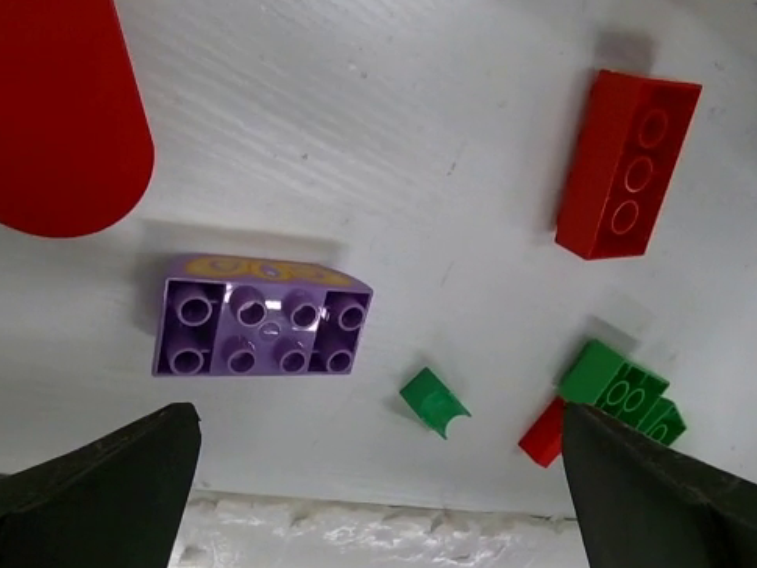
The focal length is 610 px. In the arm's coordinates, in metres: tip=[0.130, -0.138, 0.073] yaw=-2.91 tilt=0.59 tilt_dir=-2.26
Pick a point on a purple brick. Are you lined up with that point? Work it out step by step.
Purple brick: at (259, 317)
Spot straight below the gripper: (308, 332)
Gap right in the image: about -0.013 m
Gap up in the image: about 0.008 m
Image right, in the arm's axes = (cos(yaw), sin(yaw)) = (cos(-2.91), sin(-2.91)) = (-0.973, -0.230)
Image up, in the arm's axes = (-sin(yaw), cos(yaw)) = (0.230, -0.973)
Move = gap right * image right + gap up * image up = -0.013 * (-0.973, -0.230) + 0.008 * (0.230, -0.973) = (0.014, -0.005) m
Target = tip + move = (0.130, -0.138) + (0.014, -0.005) = (0.144, -0.143) m
Length of the move = sqrt(0.014^2 + (-0.005)^2) = 0.015 m
Lined up (within 0.02 m)? 0.015 < 0.02, so yes
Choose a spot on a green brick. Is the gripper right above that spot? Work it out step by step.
Green brick: at (621, 387)
Spot straight below the gripper: (308, 332)
Gap right in the image: about 0.151 m
Gap up in the image: about -0.075 m
Image right, in the arm's axes = (cos(yaw), sin(yaw)) = (cos(-2.91), sin(-2.91)) = (-0.973, -0.230)
Image up, in the arm's axes = (-sin(yaw), cos(yaw)) = (0.230, -0.973)
Move = gap right * image right + gap up * image up = 0.151 * (-0.973, -0.230) + (-0.075) * (0.230, -0.973) = (-0.164, 0.038) m
Target = tip + move = (0.130, -0.138) + (-0.164, 0.038) = (-0.034, -0.100) m
Length of the move = sqrt((-0.164)^2 + 0.038^2) = 0.168 m
Lined up (within 0.02 m)? 0.168 >= 0.02, so no
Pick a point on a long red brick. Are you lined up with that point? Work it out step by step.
Long red brick: at (626, 164)
Spot straight below the gripper: (308, 332)
Gap right in the image: about 0.122 m
Gap up in the image: about 0.034 m
Image right, in the arm's axes = (cos(yaw), sin(yaw)) = (cos(-2.91), sin(-2.91)) = (-0.973, -0.230)
Image up, in the arm's axes = (-sin(yaw), cos(yaw)) = (0.230, -0.973)
Move = gap right * image right + gap up * image up = 0.122 * (-0.973, -0.230) + 0.034 * (0.230, -0.973) = (-0.111, -0.061) m
Target = tip + move = (0.130, -0.138) + (-0.111, -0.061) = (0.019, -0.199) m
Length of the move = sqrt((-0.111)^2 + (-0.061)^2) = 0.127 m
Lined up (within 0.02 m)? 0.127 >= 0.02, so no
